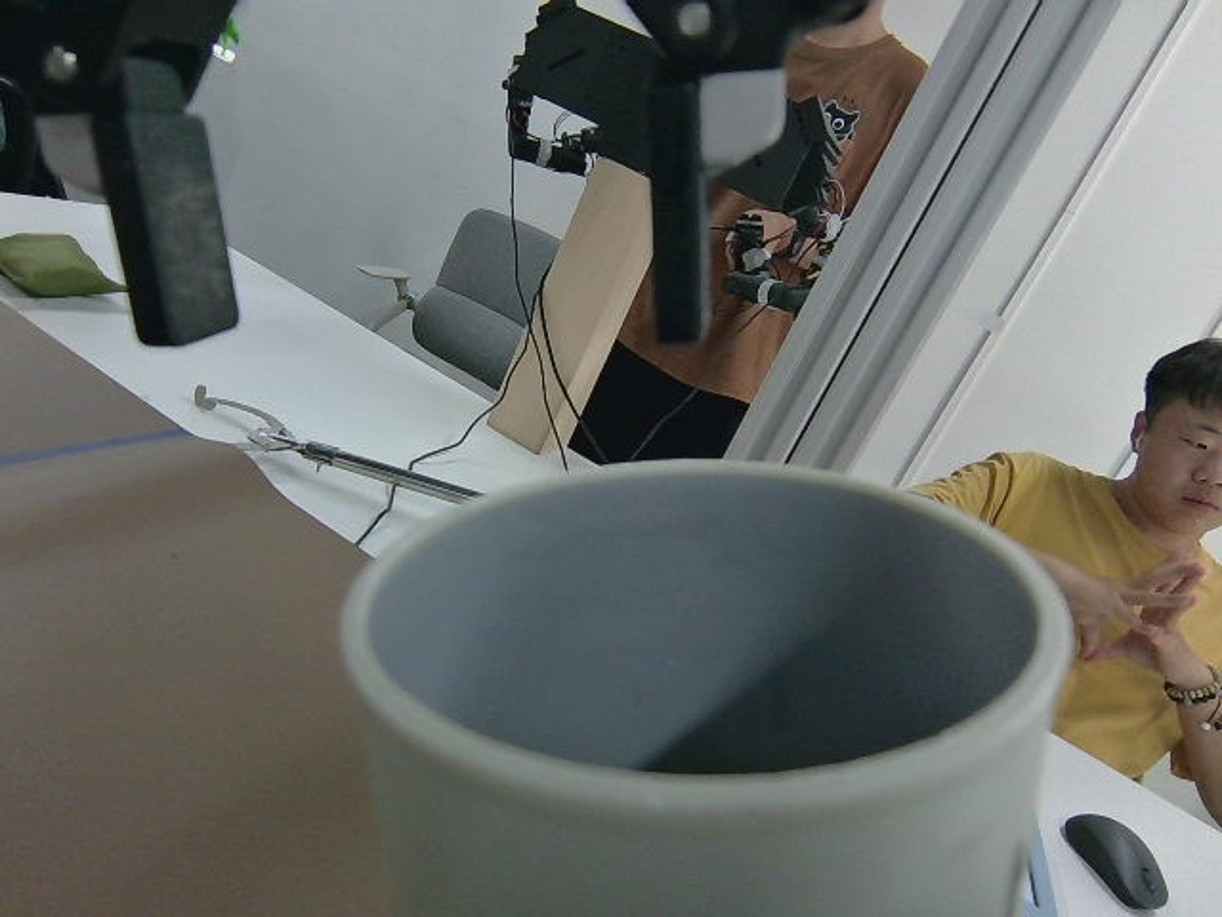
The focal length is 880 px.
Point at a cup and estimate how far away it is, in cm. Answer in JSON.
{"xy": [684, 688], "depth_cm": 14.6}
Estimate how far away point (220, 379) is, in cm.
100.6
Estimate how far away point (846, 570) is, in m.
0.14
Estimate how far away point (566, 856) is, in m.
0.08
